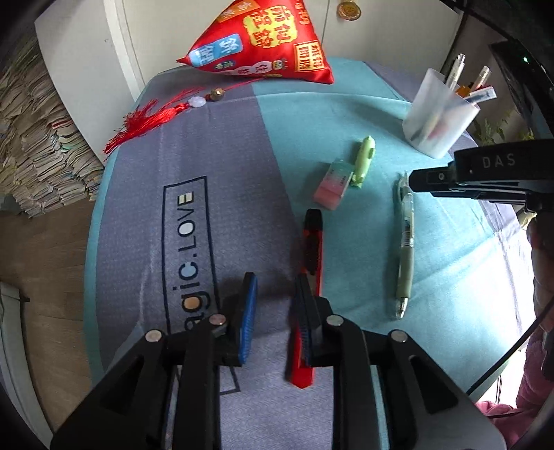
- which one closer to camera, the pink-green eraser or the red tassel?
- The pink-green eraser.
- For this image, determine the depth of the light green highlighter.
- 0.174 m.
- What's the camera's distance to the frosted cup?
- 0.162 m.
- depth from camera for the red utility knife
- 0.142 m.
